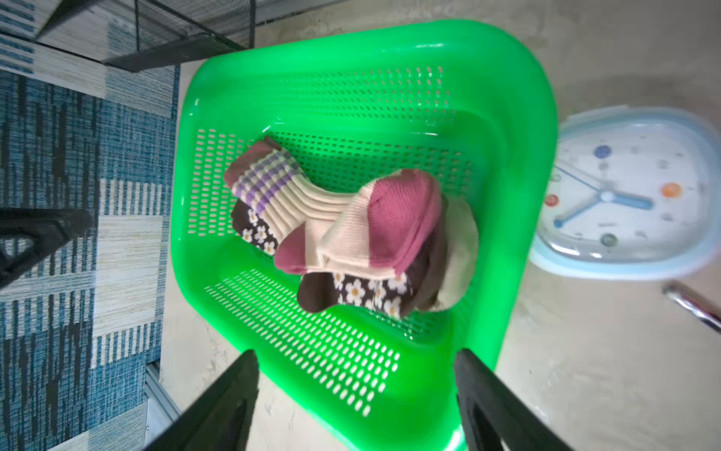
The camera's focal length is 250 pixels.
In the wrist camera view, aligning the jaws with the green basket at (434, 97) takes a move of 5.7 cm to the right and 8.1 cm up.
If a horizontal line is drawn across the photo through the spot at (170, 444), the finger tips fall above it.
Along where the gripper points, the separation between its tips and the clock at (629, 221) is 7.5 cm.
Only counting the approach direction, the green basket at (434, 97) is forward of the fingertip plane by 14.9 cm.
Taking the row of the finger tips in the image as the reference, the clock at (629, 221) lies above it.
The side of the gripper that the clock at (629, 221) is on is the right.
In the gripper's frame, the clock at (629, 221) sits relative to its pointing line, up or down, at 2.1 cm up.
